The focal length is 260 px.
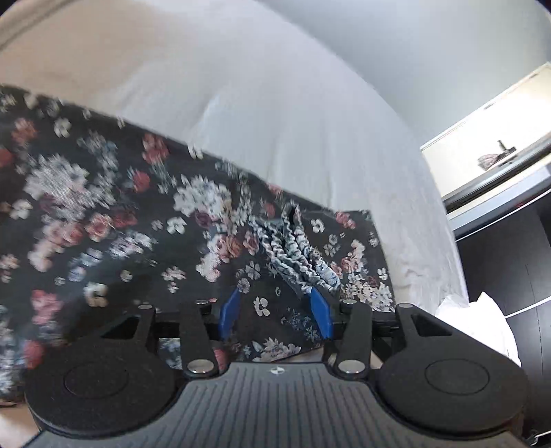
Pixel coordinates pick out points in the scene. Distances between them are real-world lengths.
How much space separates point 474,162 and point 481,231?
595 millimetres

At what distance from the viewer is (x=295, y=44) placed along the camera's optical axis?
0.646 m

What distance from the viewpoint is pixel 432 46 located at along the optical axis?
42.87 inches

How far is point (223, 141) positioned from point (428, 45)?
5.466 feet

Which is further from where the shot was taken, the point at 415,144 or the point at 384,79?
the point at 384,79

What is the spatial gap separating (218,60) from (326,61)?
0.539m

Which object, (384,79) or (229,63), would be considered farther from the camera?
(384,79)

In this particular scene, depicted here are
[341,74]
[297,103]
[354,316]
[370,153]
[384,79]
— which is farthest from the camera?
[384,79]

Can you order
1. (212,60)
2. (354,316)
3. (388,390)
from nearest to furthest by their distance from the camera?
(388,390)
(354,316)
(212,60)

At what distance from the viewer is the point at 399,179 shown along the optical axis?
663mm

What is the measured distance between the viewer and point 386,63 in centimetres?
125.2

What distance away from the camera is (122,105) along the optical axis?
0.759 ft

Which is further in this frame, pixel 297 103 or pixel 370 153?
pixel 370 153

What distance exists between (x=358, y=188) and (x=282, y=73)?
300 millimetres

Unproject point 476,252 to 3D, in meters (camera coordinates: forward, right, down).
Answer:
(1.586, 1.592, 0.189)

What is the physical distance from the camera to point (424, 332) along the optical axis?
0.260 ft

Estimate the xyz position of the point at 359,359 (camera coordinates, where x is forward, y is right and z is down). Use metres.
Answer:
(0.064, 0.024, 0.037)

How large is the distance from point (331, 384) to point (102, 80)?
36.1 cm

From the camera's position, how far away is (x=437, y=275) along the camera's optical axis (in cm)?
59.9

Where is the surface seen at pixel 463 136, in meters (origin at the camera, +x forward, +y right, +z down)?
(1.865, 1.786, -0.890)

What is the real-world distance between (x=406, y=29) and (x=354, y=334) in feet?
5.732

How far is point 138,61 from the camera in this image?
265 mm

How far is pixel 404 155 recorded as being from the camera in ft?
2.658
